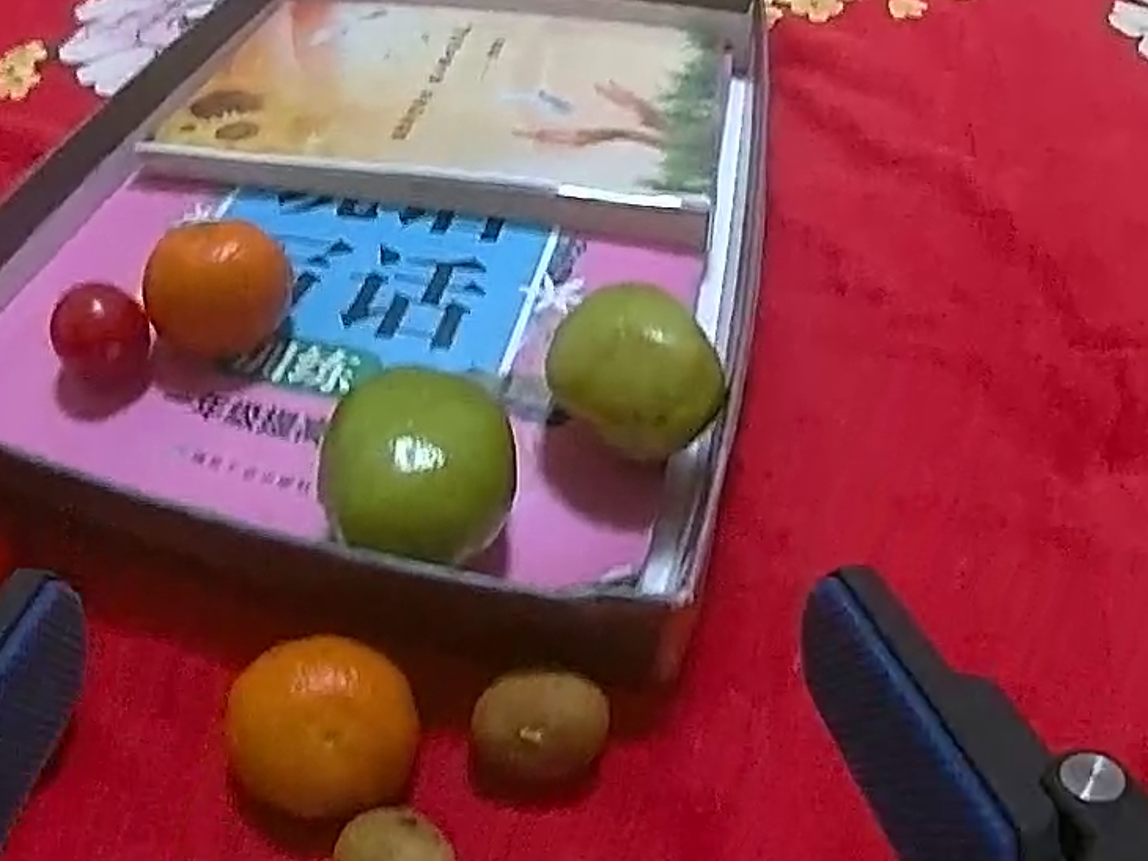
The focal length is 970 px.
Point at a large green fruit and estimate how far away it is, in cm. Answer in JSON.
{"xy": [631, 362], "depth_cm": 21.1}
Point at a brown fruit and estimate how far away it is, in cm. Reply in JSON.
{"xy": [535, 723], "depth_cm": 17.0}
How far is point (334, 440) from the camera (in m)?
0.202
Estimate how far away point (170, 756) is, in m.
0.185
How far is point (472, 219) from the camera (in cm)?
31.1
